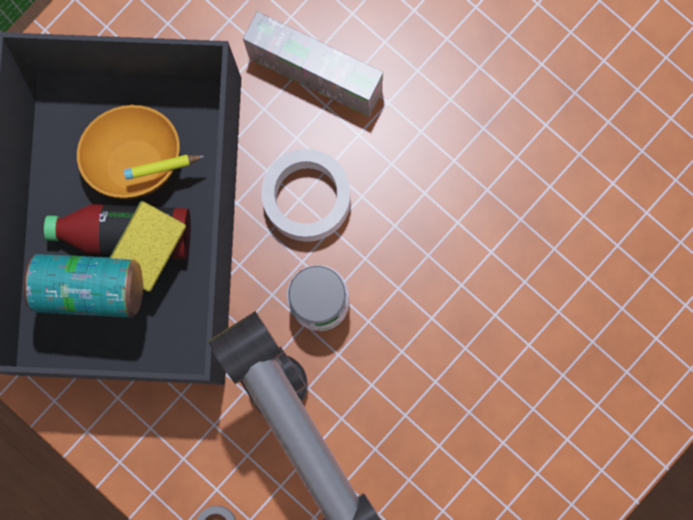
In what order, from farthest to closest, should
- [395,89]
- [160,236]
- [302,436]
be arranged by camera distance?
[395,89]
[160,236]
[302,436]

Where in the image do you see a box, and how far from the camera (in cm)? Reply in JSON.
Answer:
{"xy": [313, 63], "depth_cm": 166.1}

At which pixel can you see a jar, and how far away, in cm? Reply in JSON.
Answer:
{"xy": [318, 297], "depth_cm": 162.0}

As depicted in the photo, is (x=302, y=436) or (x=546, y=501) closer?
(x=302, y=436)

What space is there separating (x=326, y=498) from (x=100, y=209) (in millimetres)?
460

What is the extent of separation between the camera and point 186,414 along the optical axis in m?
1.707

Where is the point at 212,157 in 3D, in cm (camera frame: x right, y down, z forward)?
(-16.5, -12.6, 174.0)

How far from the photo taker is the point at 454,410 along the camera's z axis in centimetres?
170.2

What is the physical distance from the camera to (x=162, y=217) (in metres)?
1.638

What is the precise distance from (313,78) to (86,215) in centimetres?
31.5

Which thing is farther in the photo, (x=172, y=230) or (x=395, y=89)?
(x=395, y=89)

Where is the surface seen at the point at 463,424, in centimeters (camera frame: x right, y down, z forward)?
(14.0, 19.7, 170.0)

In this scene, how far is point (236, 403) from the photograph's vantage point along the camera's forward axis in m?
1.707

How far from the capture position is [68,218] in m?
1.687

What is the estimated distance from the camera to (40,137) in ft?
5.731

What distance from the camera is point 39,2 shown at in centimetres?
268.6

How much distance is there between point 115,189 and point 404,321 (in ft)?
1.264

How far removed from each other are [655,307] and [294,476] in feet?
1.578

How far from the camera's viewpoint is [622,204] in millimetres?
1728
